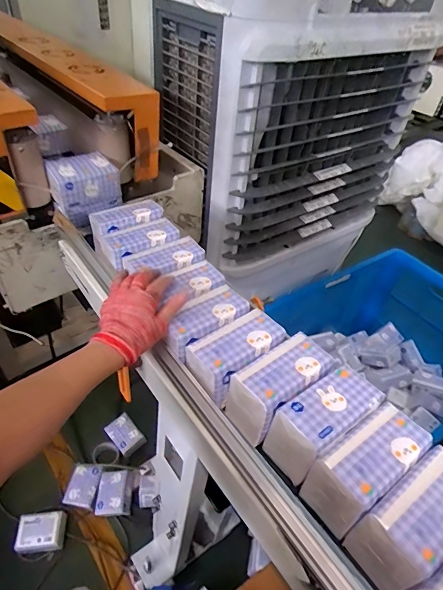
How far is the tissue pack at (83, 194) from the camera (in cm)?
74.6
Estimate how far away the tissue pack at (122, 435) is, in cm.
132.1
